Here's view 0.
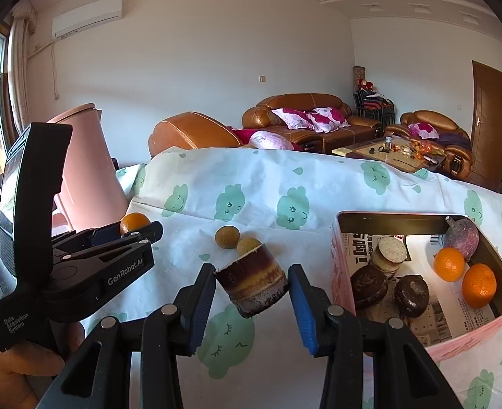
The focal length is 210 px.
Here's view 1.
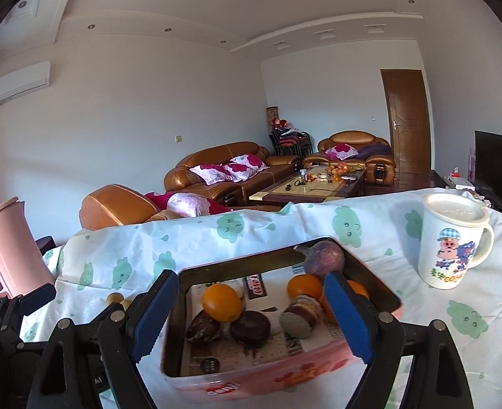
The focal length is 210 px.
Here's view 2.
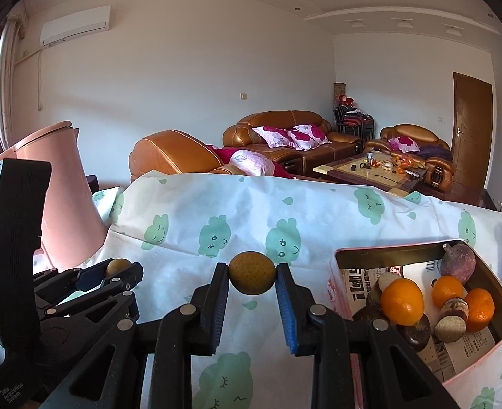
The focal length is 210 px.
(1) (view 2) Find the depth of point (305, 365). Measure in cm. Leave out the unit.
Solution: 12.5
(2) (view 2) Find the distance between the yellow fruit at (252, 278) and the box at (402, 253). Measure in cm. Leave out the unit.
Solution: 17.9
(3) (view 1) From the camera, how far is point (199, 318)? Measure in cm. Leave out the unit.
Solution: 18.1
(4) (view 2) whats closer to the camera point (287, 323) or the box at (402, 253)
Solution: point (287, 323)
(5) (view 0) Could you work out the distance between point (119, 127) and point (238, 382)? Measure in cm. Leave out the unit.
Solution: 235.5
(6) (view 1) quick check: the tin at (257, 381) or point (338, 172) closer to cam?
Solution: tin at (257, 381)
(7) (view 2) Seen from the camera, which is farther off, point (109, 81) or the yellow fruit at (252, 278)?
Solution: point (109, 81)
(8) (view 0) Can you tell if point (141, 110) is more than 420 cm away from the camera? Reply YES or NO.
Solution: NO
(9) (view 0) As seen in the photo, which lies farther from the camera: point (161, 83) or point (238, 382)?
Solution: point (161, 83)
